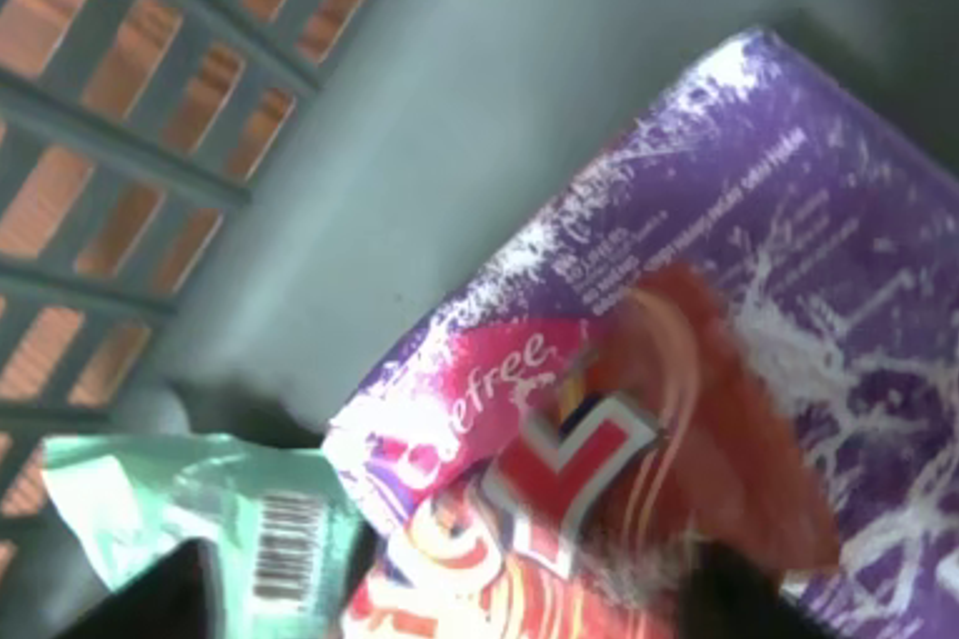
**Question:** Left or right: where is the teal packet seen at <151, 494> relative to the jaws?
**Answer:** left

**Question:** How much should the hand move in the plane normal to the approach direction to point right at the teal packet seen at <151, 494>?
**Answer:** left by 0.067 metres, down by 0.051 metres

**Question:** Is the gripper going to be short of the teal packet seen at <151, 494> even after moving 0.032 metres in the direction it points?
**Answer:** yes

